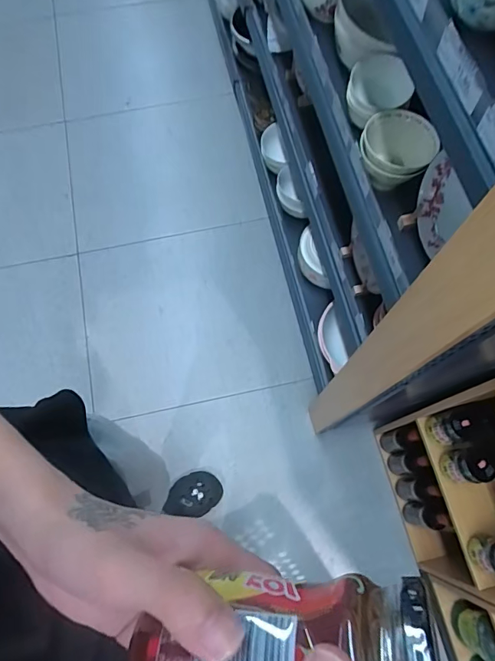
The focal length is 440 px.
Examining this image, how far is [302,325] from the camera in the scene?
1348mm

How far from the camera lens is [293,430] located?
1.402 m

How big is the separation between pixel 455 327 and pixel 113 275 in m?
1.343

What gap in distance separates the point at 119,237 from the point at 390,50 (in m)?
1.106

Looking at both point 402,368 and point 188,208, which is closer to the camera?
point 402,368

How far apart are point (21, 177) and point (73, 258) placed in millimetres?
447

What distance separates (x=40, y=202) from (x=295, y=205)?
3.270 feet

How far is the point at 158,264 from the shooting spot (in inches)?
62.89

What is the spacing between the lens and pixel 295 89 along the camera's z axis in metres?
1.341

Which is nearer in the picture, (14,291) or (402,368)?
(402,368)

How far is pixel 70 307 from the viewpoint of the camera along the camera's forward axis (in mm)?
1528

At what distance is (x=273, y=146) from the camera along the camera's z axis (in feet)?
4.731

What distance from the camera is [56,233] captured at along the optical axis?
162.6 cm

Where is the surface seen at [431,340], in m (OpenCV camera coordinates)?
(0.203, 0.011, 0.489)

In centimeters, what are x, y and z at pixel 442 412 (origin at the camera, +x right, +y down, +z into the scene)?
(41.5, 17.5, 94.0)

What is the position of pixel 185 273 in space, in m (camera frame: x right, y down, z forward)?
(-0.223, -0.206, 1.596)

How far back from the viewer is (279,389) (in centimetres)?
141.5

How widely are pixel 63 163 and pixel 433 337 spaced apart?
65.59 inches

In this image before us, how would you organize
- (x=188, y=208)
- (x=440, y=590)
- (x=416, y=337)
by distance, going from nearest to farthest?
(x=416, y=337) < (x=440, y=590) < (x=188, y=208)

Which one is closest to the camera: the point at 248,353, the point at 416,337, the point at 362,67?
the point at 416,337

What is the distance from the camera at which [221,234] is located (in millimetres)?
1613

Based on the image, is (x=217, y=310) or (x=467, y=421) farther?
(x=217, y=310)

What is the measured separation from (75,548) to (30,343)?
142.4cm
